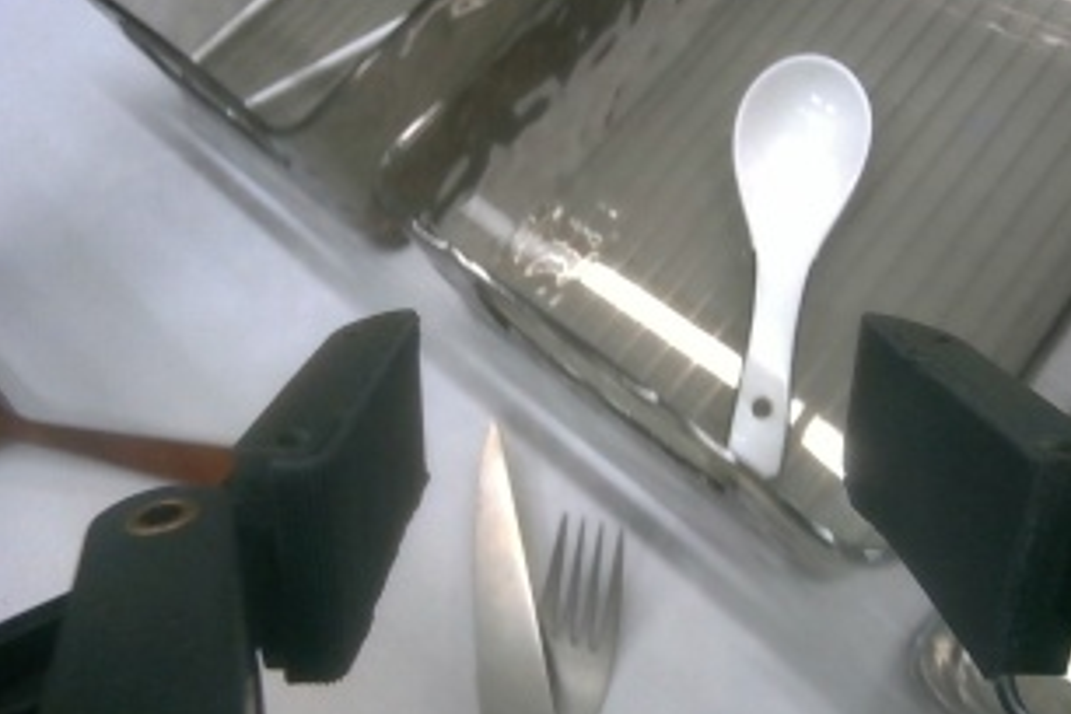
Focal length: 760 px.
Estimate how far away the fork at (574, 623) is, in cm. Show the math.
True size ≈ 2.3 cm
Endpoints: (540, 623), (617, 623)
Size in the image = 617 - 540 = 77 px
Distance = focal length × true size / size in the image = 760 × 2.3 / 77 = 22.7 cm
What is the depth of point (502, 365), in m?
0.256
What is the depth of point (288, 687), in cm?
22.9
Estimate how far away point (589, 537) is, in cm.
22.9
